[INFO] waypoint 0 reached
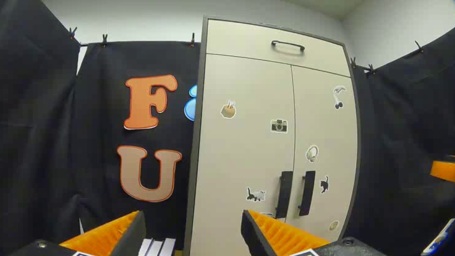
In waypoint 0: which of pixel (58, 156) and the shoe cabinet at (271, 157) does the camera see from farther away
pixel (58, 156)
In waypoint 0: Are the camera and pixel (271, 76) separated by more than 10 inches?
yes
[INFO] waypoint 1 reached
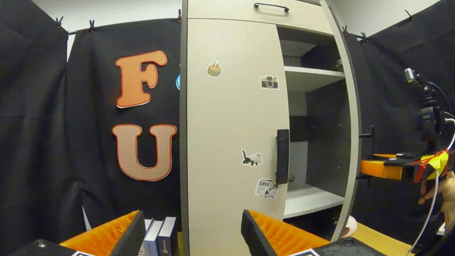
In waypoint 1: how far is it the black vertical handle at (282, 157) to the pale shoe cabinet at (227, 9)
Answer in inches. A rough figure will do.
about 19 inches
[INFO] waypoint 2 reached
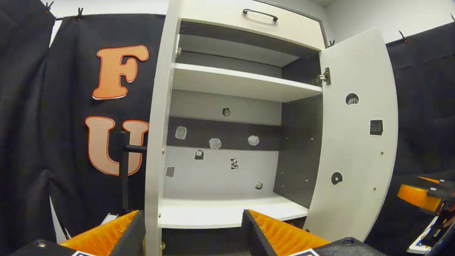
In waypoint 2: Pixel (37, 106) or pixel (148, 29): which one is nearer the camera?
pixel (37, 106)
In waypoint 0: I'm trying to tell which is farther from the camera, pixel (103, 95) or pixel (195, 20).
pixel (195, 20)
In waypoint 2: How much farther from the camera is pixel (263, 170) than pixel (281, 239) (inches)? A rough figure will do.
about 6 inches
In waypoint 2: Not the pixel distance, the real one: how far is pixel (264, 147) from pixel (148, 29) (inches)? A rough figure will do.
about 10 inches
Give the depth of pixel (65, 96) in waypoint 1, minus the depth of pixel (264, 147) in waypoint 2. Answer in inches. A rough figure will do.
20 inches
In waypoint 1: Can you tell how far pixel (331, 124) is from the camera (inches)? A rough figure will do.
about 26 inches
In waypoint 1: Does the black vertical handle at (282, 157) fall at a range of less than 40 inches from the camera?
yes
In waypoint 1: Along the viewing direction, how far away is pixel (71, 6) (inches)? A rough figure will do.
about 41 inches
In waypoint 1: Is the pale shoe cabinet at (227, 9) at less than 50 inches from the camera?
yes
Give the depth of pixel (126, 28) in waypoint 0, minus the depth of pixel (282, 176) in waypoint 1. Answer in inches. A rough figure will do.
33 inches
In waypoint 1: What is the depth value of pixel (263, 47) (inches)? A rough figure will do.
about 19 inches
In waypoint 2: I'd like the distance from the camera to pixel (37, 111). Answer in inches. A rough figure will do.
about 6 inches
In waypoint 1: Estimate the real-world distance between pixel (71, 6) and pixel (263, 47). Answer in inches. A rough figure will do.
about 74 inches
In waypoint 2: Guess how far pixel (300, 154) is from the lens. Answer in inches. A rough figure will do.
about 8 inches
